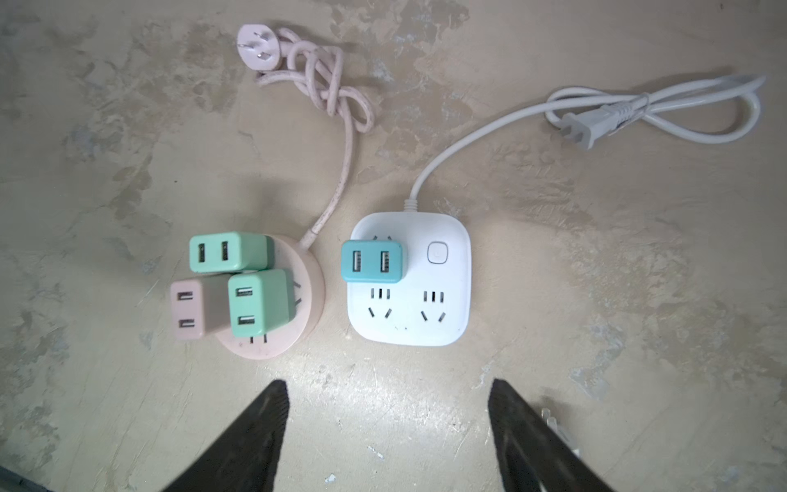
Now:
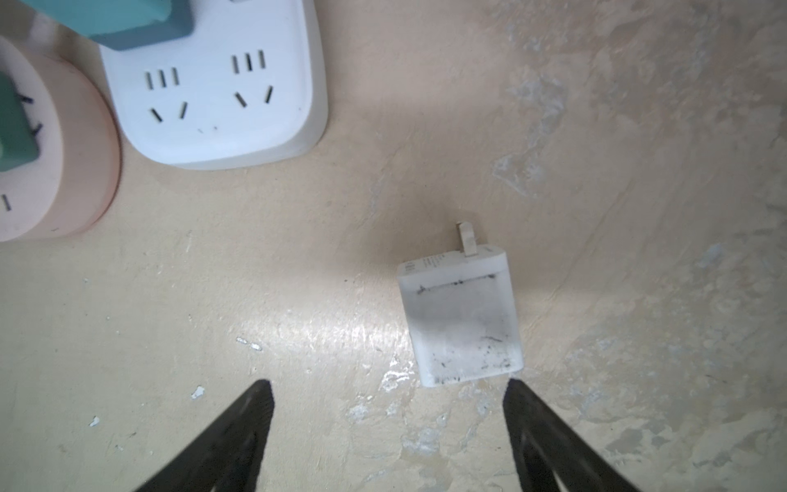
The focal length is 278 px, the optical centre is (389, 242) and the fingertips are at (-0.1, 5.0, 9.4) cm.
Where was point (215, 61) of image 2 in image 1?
[414, 292]
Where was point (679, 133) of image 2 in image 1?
[705, 381]
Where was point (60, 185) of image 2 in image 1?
[301, 335]
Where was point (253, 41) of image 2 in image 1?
[439, 286]
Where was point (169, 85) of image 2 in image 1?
[383, 298]
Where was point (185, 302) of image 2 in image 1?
[339, 411]
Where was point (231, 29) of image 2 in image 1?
[427, 277]
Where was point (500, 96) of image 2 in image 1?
[579, 328]
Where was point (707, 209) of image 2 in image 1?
[728, 440]
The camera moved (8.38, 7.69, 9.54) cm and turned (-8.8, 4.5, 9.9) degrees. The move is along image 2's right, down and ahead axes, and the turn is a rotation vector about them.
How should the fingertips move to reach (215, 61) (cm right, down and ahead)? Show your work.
Same point in image 1: (414, 292)
Lens distortion: small, but non-square pixels can throw off triangulation
Estimated depth ≈ 12.5 cm
Right of the camera ≈ -7.8 cm
Down from the camera ≈ -7.7 cm
From the fingertips = (right, down, depth) - fingertips = (-7.8, -7.7, 12.5) - (-0.1, 5.0, 9.4) = (-7.7, -12.7, 3.1) cm
Between the fingers? no
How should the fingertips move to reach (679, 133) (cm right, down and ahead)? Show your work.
Same point in image 1: (705, 381)
Lens distortion: small, but non-square pixels can throw off triangulation
Estimated depth ≈ 14.6 cm
Right of the camera ≈ 15.3 cm
Down from the camera ≈ -5.4 cm
From the fingertips = (right, down, depth) - fingertips = (15.3, -5.4, 14.6) - (-0.1, 5.0, 9.4) = (15.4, -10.4, 5.2) cm
Between the fingers? no
